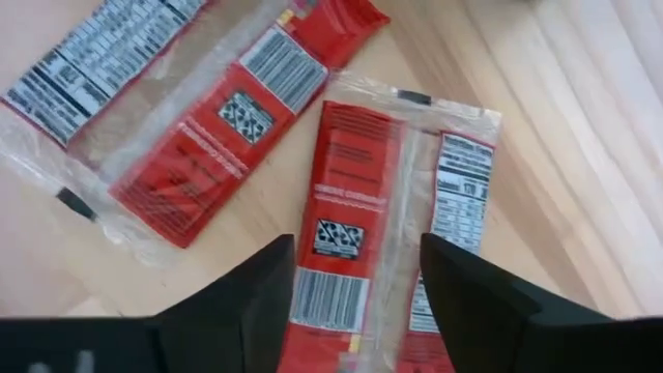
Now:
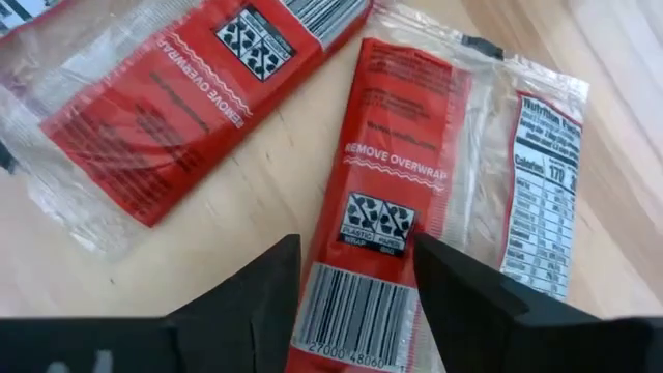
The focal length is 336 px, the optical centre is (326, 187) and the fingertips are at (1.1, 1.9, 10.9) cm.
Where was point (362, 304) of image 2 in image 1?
[330, 291]
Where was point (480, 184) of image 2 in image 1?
[410, 205]
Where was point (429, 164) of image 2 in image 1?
[373, 194]
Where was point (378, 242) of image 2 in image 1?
[339, 251]
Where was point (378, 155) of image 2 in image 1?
[337, 192]
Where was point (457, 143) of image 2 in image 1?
[393, 176]
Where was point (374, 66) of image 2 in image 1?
[332, 125]
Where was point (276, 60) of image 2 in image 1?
[261, 128]
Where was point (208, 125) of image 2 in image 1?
[218, 180]
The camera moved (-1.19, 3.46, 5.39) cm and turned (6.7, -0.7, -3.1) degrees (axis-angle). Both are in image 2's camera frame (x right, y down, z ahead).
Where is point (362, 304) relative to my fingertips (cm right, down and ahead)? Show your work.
Match in image 1: (330, 291)
Lens distortion: small
With the camera's turn undone = (330, 291) rotated by (-6.7, 0.7, 3.1) degrees = (327, 336)
Parallax in x = 327 - 362 = -35 px
Pixels from centre = 327 - 326 = 1 px
Depth = (focal length * move right - pixels from centre * move ahead) / parallax = (336 * (-1.19) - 1 * 5.39) / (-35) = (-399.84 - 5.39) / (-35) = -405.23 / (-35) = 11.6 cm
Right of the camera = (x - centre x) * depth / focal length = (362 - 326) * 11.6 / 336 = 1.2 cm
Down from the camera = (y - centre y) * depth / focal length = (304 - 187) * 11.6 / 336 = 4.0 cm
From the fingertips = (right, down, depth) - fingertips = (1.2, 4.0, 11.6) - (1.1, 1.9, 10.9) = (0.1, 2.1, 0.7) cm
Between the fingers? no
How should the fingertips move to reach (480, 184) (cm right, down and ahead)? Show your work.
Match in image 1: (410, 205)
Lens distortion: small
With the camera's turn undone = (410, 205) rotated by (-6.7, 0.7, 3.1) degrees = (413, 250)
Parallax in x = 413 - 480 = -67 px
Pixels from centre = 413 - 326 = 87 px
Depth = (focal length * move right - pixels from centre * move ahead) / parallax = (336 * (-1.19) - 87 * 5.39) / (-67) = (-399.84 - 468.93) / (-67) = -868.77 / (-67) = 13.0 cm
Right of the camera = (x - centre x) * depth / focal length = (480 - 326) * 13.0 / 336 = 6.0 cm
Down from the camera = (y - centre y) * depth / focal length = (184 - 187) * 13.0 / 336 = -0.1 cm
From the fingertips = (right, down, depth) - fingertips = (6.0, -0.1, 13.0) - (1.1, 1.9, 10.9) = (4.9, -2.0, 2.1) cm
Between the fingers? no
